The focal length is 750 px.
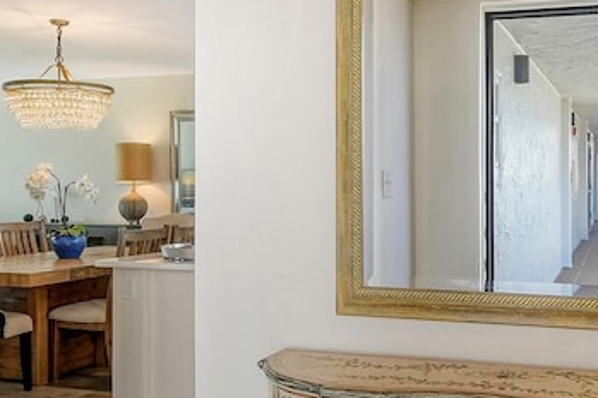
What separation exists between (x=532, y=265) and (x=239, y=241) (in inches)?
30.3

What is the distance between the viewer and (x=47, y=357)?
184 inches

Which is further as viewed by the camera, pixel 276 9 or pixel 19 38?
pixel 19 38

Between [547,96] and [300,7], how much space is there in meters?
0.67

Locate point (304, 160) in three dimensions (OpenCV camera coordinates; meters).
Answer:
(0.02, -0.10, 1.97)

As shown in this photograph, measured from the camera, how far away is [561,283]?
173cm

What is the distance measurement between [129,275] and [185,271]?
32 centimetres

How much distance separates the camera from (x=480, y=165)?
1873mm

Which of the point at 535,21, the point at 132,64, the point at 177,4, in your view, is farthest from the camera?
the point at 132,64

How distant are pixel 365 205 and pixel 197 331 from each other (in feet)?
1.96

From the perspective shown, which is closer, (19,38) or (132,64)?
(19,38)

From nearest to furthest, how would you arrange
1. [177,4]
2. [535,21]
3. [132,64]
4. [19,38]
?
[535,21], [177,4], [19,38], [132,64]

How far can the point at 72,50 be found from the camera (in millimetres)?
6476

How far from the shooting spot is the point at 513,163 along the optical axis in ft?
6.05

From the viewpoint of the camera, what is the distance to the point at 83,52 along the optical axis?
21.5 ft

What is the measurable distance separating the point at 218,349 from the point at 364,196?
0.59 metres

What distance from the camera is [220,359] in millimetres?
2068

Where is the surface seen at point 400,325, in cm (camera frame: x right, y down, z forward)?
(26, 32, 188)

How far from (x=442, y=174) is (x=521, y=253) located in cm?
28

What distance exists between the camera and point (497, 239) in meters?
1.82

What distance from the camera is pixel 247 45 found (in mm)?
2016

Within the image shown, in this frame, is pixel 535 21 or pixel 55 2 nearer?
pixel 535 21

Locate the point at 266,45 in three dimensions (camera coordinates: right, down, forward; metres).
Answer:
(-0.08, -0.40, 2.00)
